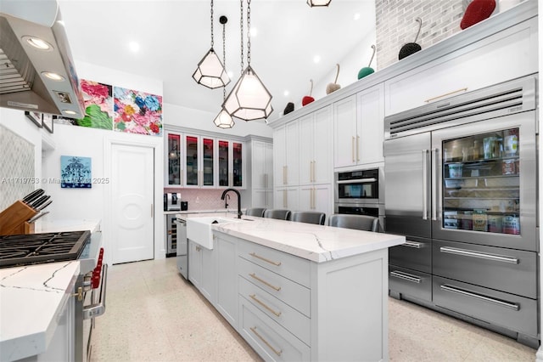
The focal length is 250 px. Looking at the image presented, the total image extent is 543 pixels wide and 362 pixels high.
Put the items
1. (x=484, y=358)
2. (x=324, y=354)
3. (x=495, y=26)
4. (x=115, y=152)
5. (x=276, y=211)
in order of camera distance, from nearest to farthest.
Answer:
1. (x=324, y=354)
2. (x=484, y=358)
3. (x=495, y=26)
4. (x=276, y=211)
5. (x=115, y=152)

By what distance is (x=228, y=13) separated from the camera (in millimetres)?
3557

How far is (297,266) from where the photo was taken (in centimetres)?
136

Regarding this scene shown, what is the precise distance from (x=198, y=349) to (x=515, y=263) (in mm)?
2487

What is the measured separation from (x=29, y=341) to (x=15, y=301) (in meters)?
0.22

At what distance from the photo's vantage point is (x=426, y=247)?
8.17 ft

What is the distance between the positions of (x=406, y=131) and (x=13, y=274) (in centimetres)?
311

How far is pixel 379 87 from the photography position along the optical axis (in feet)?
10.1

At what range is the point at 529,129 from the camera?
1873 millimetres

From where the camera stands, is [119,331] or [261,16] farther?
[261,16]

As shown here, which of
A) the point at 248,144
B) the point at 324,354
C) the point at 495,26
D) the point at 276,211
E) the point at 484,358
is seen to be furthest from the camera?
the point at 248,144

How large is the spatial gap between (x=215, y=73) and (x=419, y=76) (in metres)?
2.21

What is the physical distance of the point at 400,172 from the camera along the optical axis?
8.93 ft

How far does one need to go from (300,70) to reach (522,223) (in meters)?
4.21

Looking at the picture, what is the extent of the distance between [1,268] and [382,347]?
1.90m

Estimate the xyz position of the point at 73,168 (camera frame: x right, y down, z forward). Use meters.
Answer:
(-3.01, -0.19, 3.81)

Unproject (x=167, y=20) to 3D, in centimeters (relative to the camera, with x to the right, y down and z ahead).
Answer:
(-149, -229, 360)

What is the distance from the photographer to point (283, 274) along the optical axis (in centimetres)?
146

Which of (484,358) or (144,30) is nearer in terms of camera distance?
(484,358)

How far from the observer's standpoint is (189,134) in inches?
206

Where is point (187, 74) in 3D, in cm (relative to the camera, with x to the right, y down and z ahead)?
(-154, -195, 459)

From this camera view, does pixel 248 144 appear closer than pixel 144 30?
No

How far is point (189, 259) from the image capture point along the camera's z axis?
3098 millimetres
